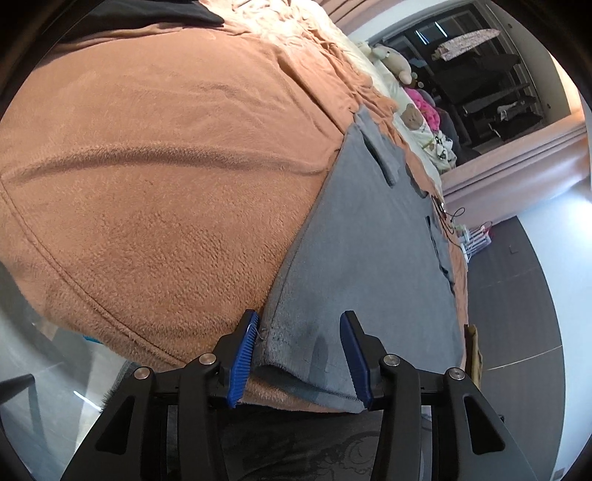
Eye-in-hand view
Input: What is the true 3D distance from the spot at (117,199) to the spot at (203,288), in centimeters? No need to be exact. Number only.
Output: 6
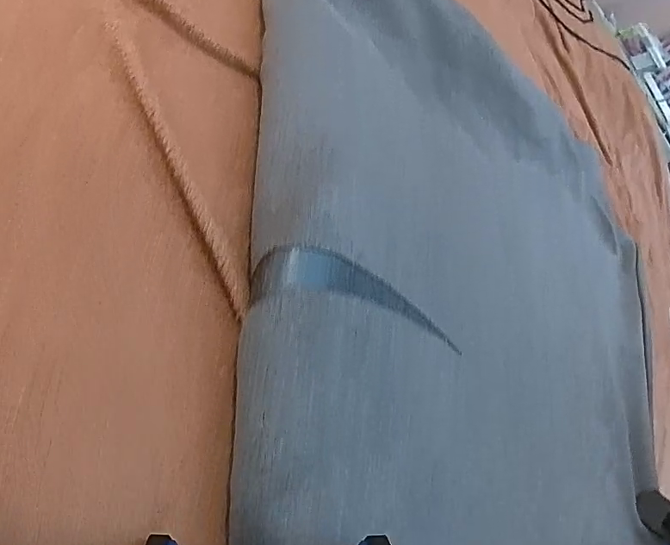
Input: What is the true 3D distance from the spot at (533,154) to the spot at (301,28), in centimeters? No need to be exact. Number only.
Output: 14
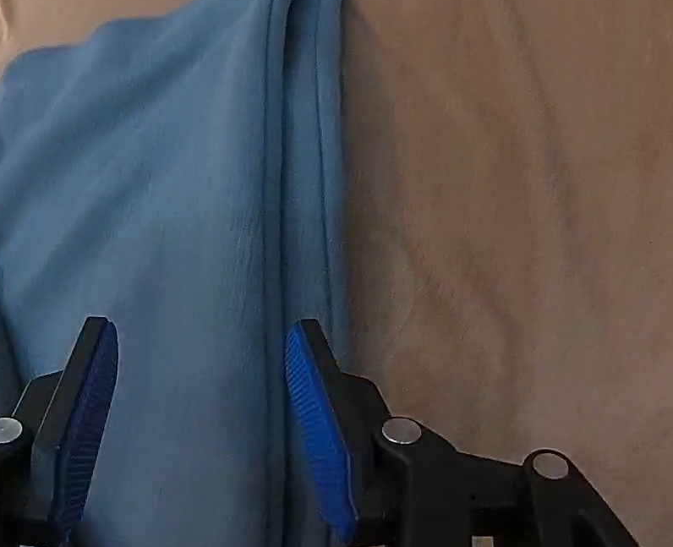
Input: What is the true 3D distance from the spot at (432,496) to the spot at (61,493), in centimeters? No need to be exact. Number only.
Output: 6
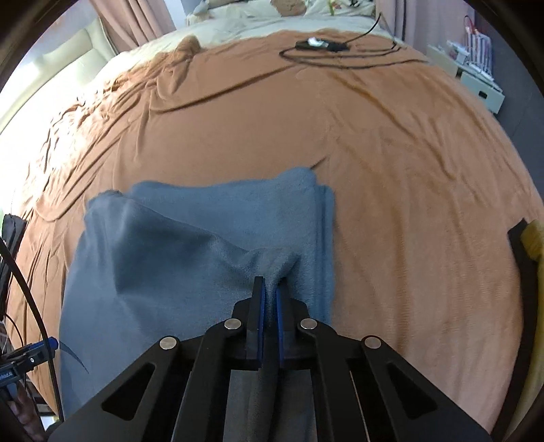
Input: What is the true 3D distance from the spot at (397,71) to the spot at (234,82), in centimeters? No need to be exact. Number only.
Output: 33
